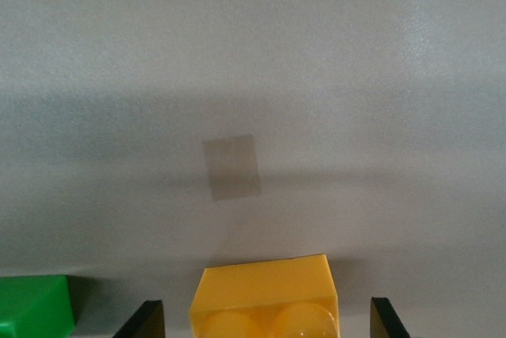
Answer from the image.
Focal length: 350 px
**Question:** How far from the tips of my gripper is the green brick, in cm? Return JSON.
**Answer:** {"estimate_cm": 10.3}

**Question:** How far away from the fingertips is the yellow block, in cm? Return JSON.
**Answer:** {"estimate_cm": 1.4}

